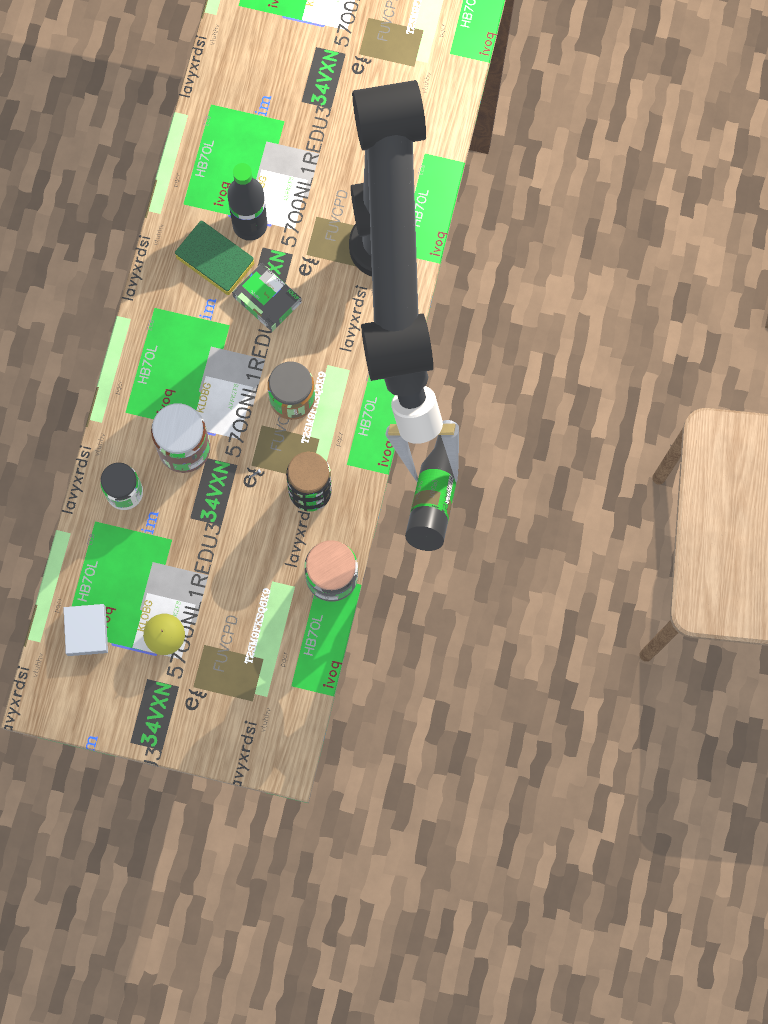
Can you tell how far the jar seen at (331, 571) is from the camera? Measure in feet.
The distance from the camera to the jar seen at (331, 571) comes out to 10.2 ft.
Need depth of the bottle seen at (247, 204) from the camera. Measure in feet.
From the lens, the bottle seen at (247, 204) is about 10.5 ft away.
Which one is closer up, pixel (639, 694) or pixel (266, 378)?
Of pixel (639, 694) and pixel (266, 378), the lower depth value goes to pixel (266, 378).
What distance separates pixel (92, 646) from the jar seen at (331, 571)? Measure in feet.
Taking depth into account, pixel (92, 646) and the jar seen at (331, 571) are 1.3 ft apart.
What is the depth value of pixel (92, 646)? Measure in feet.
The camera is separated from pixel (92, 646) by 10.4 ft.
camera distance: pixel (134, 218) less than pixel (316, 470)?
No.
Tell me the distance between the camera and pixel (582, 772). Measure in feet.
Looking through the camera, pixel (582, 772) is about 13.2 ft away.
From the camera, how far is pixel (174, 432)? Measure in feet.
The estimated depth of pixel (174, 432) from the camera is 10.3 ft.
